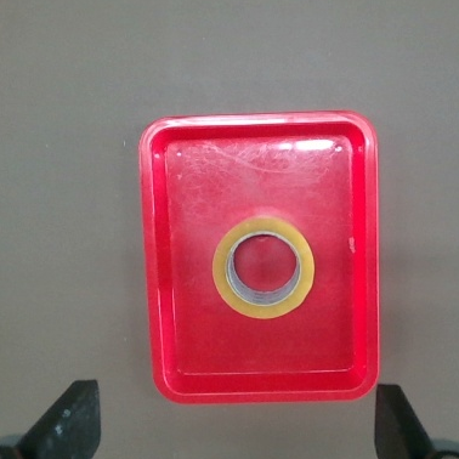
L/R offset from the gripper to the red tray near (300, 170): Right: 4.7 centimeters.
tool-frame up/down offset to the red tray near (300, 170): Up: 7.7 centimeters.
